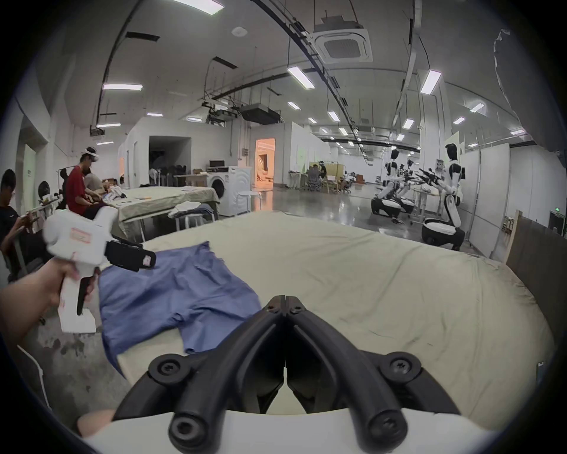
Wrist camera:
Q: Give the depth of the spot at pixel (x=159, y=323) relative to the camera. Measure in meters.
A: 0.248
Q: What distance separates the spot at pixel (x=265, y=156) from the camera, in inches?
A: 307.7
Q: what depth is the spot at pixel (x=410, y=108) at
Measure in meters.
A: 4.417
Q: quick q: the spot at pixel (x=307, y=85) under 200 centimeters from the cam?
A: nope
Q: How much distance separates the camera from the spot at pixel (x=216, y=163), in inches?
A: 275.0
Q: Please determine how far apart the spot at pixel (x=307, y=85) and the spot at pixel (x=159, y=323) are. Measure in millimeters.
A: 5555
